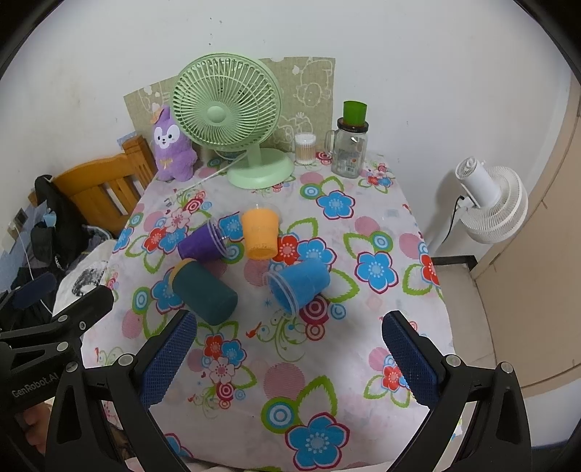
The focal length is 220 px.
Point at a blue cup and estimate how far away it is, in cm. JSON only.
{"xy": [300, 285], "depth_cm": 29.7}
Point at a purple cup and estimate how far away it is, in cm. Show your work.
Location: (203, 242)
Opposite edges: (193, 231), (210, 261)
Span in pixels = √((210 − 193)² + (261 − 231)²) = 34 px
Real span ≈ 6.0 cm
Distance = focal length × real span ÷ span in pixels = 220 × 6.0 ÷ 34 = 38.8 cm
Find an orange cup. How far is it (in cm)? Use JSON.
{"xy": [260, 232], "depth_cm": 36.4}
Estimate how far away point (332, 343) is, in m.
0.304
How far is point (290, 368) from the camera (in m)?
0.286
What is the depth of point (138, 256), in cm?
41.8
